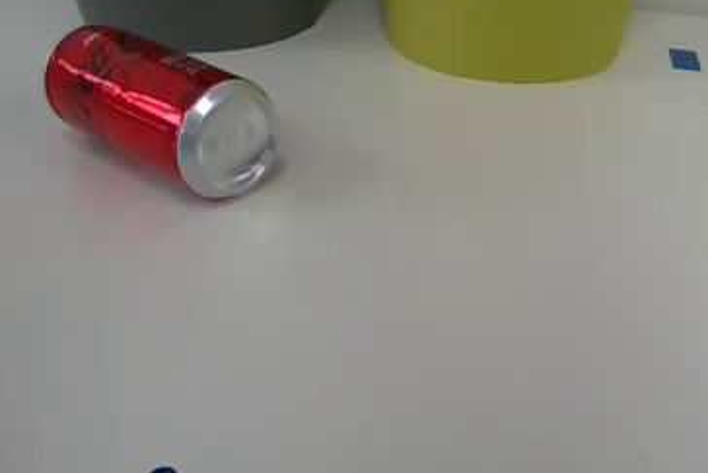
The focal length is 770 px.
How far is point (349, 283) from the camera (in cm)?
29.3
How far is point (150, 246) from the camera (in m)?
0.305
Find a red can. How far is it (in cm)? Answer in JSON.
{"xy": [209, 131], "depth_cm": 30.7}
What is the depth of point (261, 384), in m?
0.247
